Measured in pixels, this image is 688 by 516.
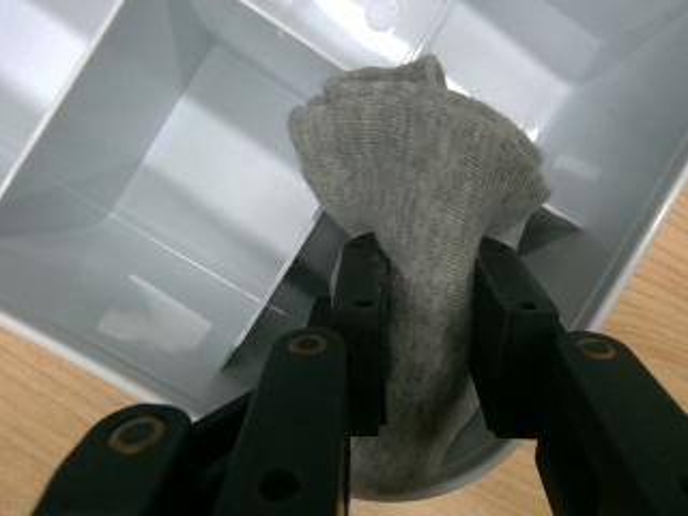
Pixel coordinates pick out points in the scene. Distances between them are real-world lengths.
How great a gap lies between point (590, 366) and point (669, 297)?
151 mm

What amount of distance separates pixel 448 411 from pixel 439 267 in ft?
0.089

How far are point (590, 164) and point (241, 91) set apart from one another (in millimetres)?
118

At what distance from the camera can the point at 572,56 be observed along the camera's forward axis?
168mm

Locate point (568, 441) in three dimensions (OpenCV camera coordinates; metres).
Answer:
(0.032, 0.026, 0.063)

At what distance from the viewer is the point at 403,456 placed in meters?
0.085

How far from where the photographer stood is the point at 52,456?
173 mm

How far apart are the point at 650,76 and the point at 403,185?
99 millimetres

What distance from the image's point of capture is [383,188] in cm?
8.6

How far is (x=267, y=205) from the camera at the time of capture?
0.555ft

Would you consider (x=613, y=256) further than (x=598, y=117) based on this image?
No

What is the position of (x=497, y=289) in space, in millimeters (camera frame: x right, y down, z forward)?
(26, 5, 75)

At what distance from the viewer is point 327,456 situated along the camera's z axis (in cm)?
5.0

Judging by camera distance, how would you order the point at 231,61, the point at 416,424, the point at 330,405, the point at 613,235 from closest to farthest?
the point at 330,405 → the point at 416,424 → the point at 613,235 → the point at 231,61

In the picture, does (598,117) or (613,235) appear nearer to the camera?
(613,235)

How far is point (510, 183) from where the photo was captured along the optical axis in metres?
0.086

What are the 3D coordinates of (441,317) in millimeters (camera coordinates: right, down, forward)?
(18, 11, 84)

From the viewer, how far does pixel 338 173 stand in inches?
3.55

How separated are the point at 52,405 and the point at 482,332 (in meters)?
0.160

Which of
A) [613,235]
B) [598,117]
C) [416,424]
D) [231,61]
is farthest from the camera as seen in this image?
[231,61]

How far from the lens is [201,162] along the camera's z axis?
168 mm

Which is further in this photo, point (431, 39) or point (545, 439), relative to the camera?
point (431, 39)

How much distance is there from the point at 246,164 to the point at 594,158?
0.115 metres
